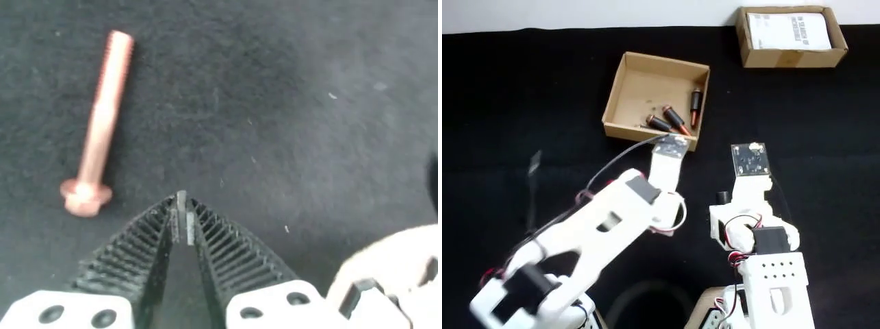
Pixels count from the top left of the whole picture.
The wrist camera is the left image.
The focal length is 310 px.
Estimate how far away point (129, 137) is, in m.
0.133
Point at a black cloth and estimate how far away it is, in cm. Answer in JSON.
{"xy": [307, 103], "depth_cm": 13.6}
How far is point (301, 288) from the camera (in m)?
0.079
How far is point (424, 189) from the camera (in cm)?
15.4
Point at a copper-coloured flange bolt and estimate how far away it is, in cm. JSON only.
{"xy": [96, 130], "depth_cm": 12.7}
